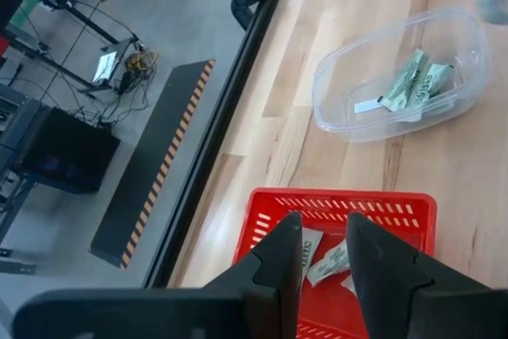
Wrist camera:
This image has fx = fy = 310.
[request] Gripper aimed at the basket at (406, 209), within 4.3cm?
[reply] No.
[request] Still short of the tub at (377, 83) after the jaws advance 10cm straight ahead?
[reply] Yes.
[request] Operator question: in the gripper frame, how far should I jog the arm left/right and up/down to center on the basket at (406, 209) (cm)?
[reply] right 6.6 / down 4.1
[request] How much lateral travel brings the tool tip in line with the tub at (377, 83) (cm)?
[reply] right 7.3
